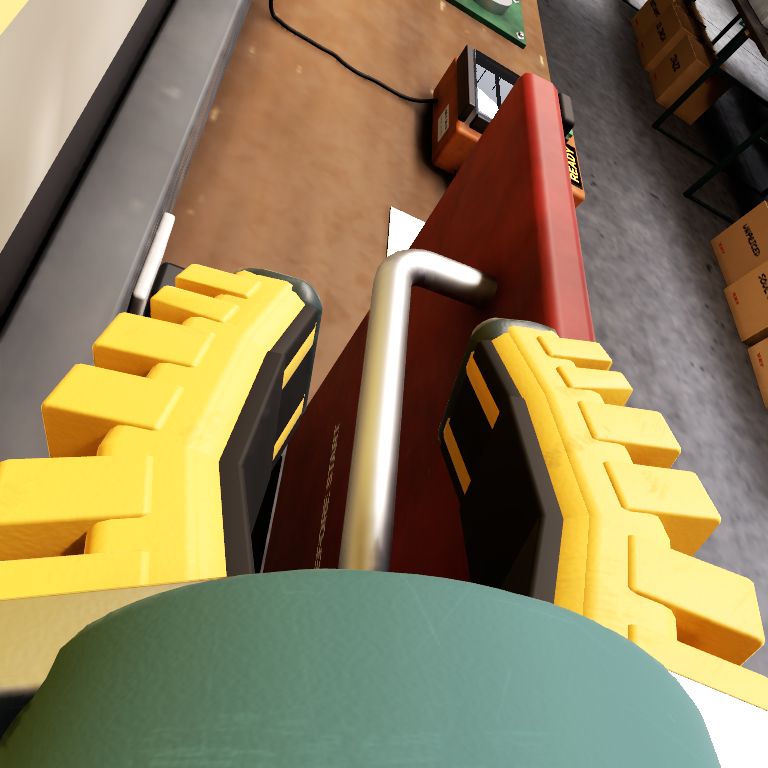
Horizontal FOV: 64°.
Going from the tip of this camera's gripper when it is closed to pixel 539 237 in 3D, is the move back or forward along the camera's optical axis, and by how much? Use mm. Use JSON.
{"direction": "forward", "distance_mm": 71}

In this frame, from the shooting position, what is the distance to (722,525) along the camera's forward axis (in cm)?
229.5

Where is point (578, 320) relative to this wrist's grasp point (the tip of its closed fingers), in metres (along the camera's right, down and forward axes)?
(0.055, -0.020, 0.054)

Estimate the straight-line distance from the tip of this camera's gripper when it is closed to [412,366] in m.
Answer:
0.144

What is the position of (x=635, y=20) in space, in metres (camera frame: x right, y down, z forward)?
(1.990, -2.876, 4.880)

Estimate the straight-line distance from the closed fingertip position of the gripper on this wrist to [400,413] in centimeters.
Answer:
4.6

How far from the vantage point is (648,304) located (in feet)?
9.320

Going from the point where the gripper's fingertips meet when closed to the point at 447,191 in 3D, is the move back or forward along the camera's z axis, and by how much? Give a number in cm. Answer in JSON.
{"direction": "forward", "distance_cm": 17.0}

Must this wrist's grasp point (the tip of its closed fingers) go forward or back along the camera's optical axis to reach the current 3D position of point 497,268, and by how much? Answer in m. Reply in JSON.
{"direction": "forward", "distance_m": 0.091}

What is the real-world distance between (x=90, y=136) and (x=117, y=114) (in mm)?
35

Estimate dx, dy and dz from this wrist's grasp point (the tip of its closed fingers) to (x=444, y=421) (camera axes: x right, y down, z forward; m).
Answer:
(0.013, 0.006, 0.011)

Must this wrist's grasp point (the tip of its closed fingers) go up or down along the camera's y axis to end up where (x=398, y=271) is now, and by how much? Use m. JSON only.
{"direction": "up", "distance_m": 0.037}

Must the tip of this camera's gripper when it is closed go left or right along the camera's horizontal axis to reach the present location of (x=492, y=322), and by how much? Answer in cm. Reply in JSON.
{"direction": "right", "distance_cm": 2.0}

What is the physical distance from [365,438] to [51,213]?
1.017ft

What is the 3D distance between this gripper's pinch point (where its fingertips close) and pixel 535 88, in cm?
17.6

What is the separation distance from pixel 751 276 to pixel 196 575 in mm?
3695

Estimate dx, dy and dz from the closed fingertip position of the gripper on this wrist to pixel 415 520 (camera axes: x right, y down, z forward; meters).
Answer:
(0.011, 0.044, 0.092)

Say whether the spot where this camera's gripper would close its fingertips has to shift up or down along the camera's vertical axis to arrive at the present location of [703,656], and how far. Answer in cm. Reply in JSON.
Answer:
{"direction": "down", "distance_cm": 2.7}

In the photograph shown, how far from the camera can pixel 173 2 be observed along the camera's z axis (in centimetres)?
52.3

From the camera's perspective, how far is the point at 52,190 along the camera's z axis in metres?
0.351
